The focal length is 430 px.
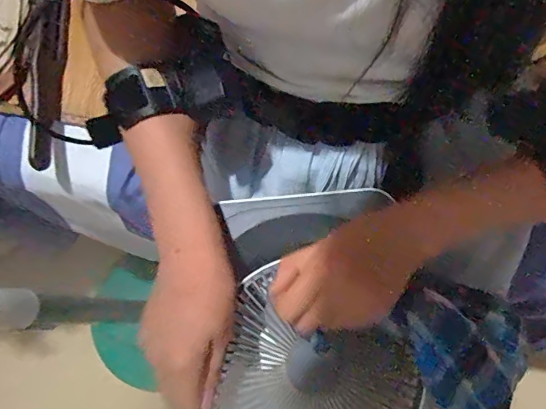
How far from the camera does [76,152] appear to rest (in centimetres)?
49.1

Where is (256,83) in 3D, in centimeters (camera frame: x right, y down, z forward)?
(-1.0, -9.3, 33.8)

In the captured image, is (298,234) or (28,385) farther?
(28,385)

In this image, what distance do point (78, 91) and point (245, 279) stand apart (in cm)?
31.5

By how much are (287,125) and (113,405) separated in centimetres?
76.1

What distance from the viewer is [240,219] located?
0.341m

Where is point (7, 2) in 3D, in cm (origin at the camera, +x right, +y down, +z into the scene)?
(-28.8, -22.2, 52.3)

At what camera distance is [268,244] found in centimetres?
34.1

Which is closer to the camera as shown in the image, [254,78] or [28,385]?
[254,78]

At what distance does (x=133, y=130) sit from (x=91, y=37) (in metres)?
0.257

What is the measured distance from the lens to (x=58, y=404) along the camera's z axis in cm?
84.8

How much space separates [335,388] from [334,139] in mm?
196

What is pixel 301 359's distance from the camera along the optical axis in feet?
1.079

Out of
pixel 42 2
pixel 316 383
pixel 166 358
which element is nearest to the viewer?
pixel 166 358

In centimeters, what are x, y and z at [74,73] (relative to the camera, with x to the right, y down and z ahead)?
(-21.2, -14.2, 50.4)

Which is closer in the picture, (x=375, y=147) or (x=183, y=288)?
(x=183, y=288)

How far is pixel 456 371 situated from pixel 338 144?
200 millimetres

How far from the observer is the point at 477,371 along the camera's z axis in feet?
1.018

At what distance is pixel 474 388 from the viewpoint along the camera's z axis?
0.310m

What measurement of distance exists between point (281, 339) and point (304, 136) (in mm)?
163

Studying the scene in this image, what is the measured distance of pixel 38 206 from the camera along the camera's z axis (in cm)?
58.9

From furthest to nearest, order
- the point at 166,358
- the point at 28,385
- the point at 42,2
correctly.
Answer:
the point at 28,385, the point at 42,2, the point at 166,358

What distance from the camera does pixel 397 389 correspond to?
31.6cm
